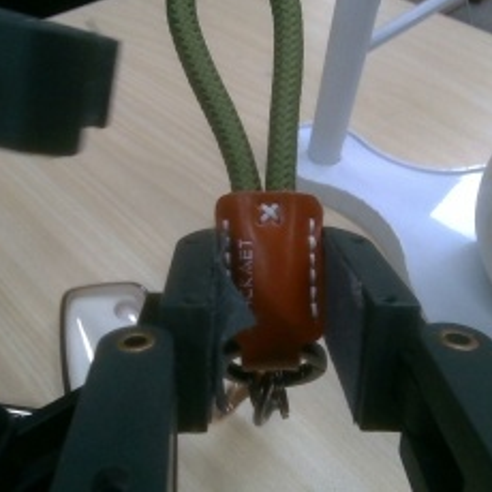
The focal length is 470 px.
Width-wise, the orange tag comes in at 0.016 metres.
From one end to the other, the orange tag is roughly 0.032 metres.
